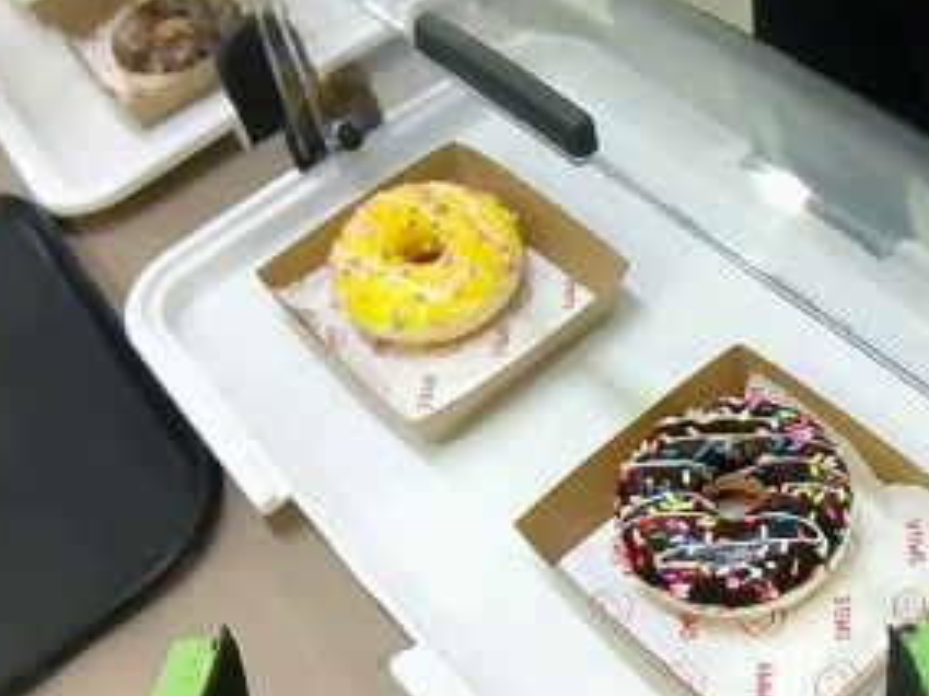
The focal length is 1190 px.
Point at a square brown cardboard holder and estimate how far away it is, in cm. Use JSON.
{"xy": [549, 224], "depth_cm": 59.0}
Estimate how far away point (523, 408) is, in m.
0.54
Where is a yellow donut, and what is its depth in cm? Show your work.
Position in the image: (425, 257)
Opposite edges: (337, 281), (521, 244)
Size in the image = √((521 - 337)² + (281 - 244)²) = 188 px
Real size ≈ 9.0 cm
Depth = focal length × real size / size in the image = 1190 × 9.0 / 188 = 57.0 cm
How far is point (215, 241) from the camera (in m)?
0.61
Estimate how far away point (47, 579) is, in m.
0.50
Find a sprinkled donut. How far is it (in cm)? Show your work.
Position in the image: (753, 451)
Opposite edges: (614, 515), (849, 494)
Size in the image = √((849 - 614)² + (515 - 494)²) = 236 px
Real size ≈ 9.2 cm
Depth = focal length × real size / size in the image = 1190 × 9.2 / 236 = 46.4 cm
